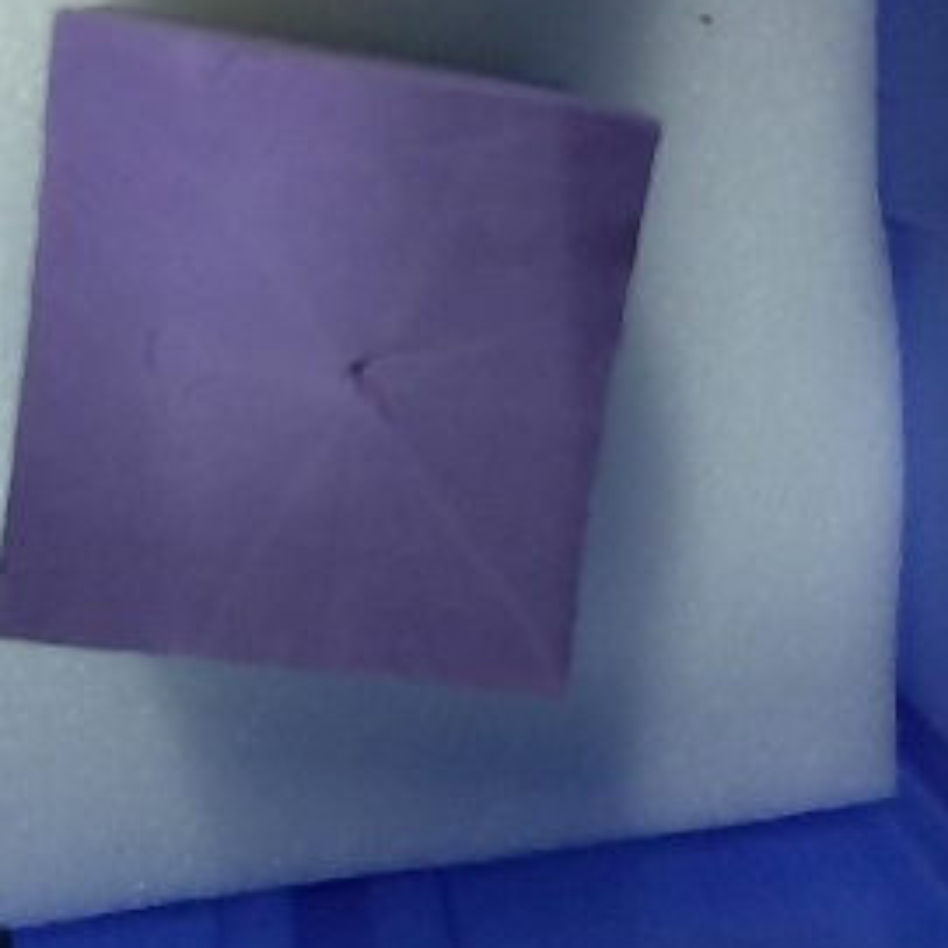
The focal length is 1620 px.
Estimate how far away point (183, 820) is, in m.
0.230
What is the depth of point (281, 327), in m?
0.156
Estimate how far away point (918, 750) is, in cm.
23.3
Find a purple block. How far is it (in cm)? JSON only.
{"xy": [330, 299], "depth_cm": 15.6}
